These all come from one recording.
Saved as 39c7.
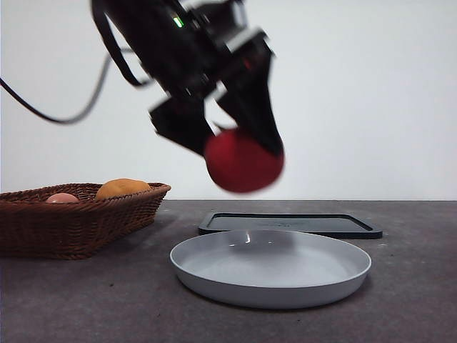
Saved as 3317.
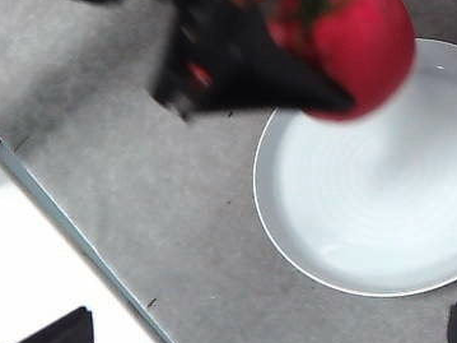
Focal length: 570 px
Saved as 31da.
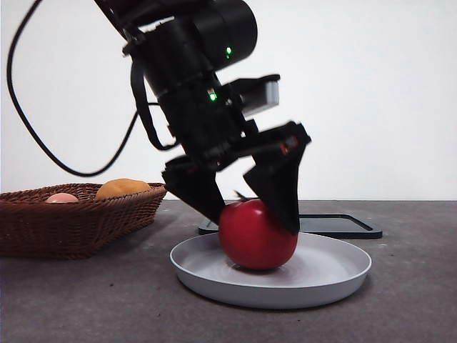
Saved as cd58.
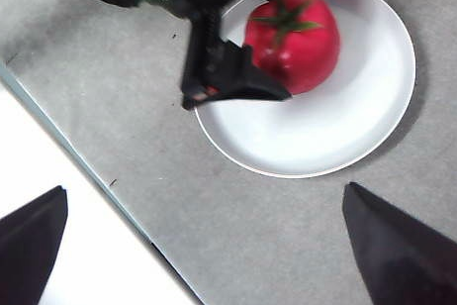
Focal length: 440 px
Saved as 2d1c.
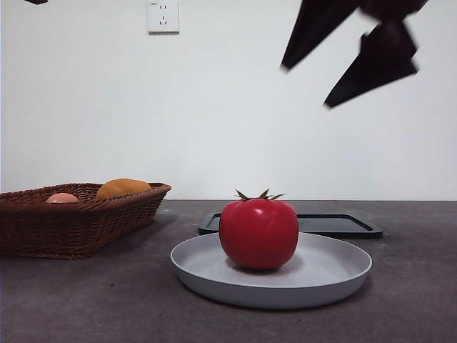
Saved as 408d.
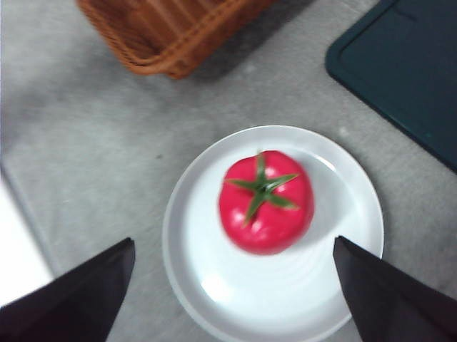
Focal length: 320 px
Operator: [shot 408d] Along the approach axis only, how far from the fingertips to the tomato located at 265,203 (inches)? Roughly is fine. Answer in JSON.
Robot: {"estimate_in": 4}
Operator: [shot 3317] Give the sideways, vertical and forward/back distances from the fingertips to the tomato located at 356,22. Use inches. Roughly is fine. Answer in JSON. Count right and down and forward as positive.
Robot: {"right_in": 2, "down_in": -2, "forward_in": 7}
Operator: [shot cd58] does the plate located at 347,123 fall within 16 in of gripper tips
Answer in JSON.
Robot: {"estimate": true}
